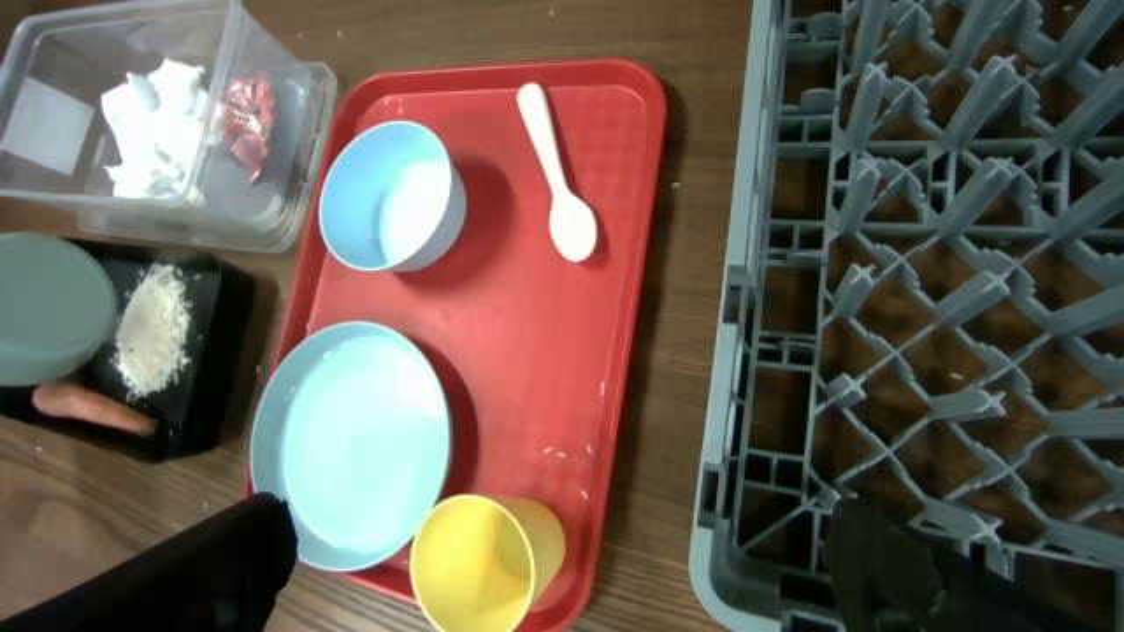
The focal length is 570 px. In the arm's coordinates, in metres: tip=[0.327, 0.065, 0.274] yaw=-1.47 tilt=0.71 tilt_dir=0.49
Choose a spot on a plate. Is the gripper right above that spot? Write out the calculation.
Plate: pixel (348, 445)
Spot straight below the gripper: (699, 465)
Gap right in the picture ~ -0.267 m
Gap up in the picture ~ 0.010 m
Picture right, in the arm's axes = (cos(yaw), sin(yaw)) = (cos(-1.47), sin(-1.47)) = (0.101, -0.995)
Picture up, in the arm's axes = (-sin(yaw), cos(yaw)) = (0.995, 0.101)
Move = gap right * picture right + gap up * picture up = -0.267 * (0.101, -0.995) + 0.010 * (0.995, 0.101) = (-0.017, 0.267) m
New position = tip + move = (0.327, 0.065) + (-0.017, 0.267) = (0.310, 0.332) m
Length of the move = sqrt((-0.017)**2 + 0.267**2) = 0.268 m
Lined up (within 0.02 m)? 0.268 >= 0.02, so no
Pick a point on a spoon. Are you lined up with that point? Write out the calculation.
Spoon: pixel (571, 213)
Spot straight below the gripper: (699, 465)
Gap right in the picture ~ -0.082 m
Gap up in the picture ~ 0.175 m
Picture right, in the arm's axes = (cos(yaw), sin(yaw)) = (cos(-1.47), sin(-1.47)) = (0.101, -0.995)
Picture up, in the arm's axes = (-sin(yaw), cos(yaw)) = (0.995, 0.101)
Move = gap right * picture right + gap up * picture up = -0.082 * (0.101, -0.995) + 0.175 * (0.995, 0.101) = (0.166, 0.099) m
New position = tip + move = (0.327, 0.065) + (0.166, 0.099) = (0.493, 0.164) m
Length of the move = sqrt(0.166**2 + 0.099**2) = 0.193 m
Lined up (within 0.02 m)? 0.193 >= 0.02, so no
